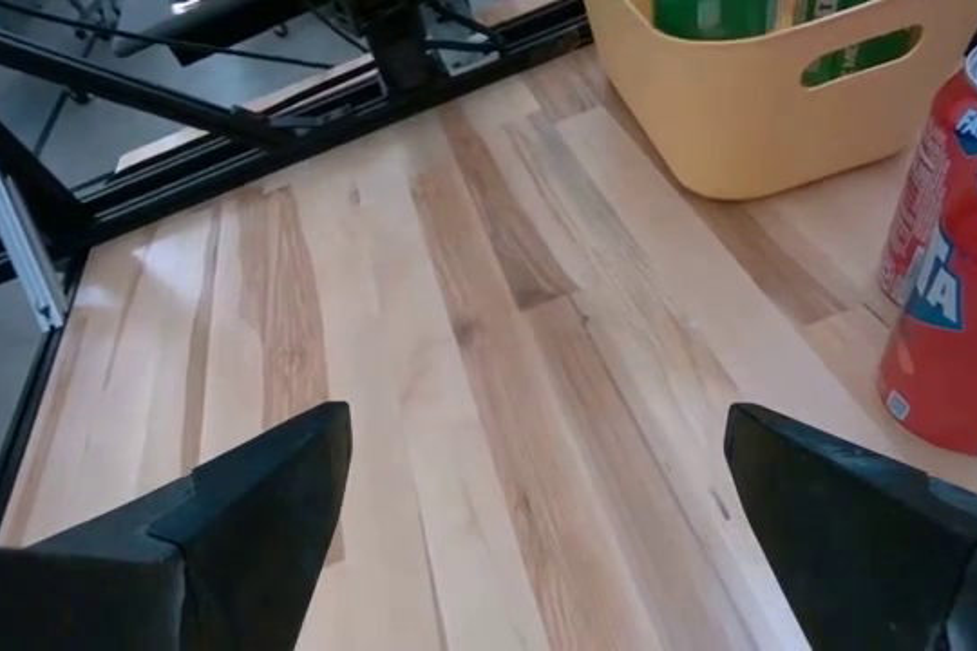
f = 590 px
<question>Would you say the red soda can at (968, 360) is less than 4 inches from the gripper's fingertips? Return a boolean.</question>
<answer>False</answer>
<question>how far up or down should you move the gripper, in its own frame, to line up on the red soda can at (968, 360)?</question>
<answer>1.1 inches down</answer>
